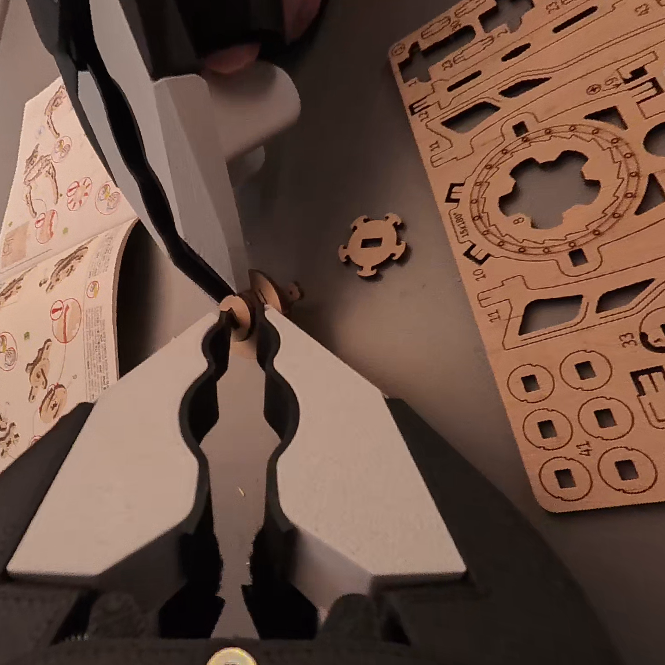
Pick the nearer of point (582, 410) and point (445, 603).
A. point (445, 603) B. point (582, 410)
A. point (445, 603)
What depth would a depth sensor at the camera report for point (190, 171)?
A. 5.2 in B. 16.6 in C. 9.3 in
A. 5.2 in
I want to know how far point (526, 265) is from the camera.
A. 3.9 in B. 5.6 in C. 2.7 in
B. 5.6 in
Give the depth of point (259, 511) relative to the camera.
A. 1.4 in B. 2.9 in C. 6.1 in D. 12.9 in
C. 6.1 in
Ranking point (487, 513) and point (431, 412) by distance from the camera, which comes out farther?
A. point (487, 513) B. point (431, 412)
B. point (431, 412)
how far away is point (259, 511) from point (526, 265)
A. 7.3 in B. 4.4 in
B. 4.4 in
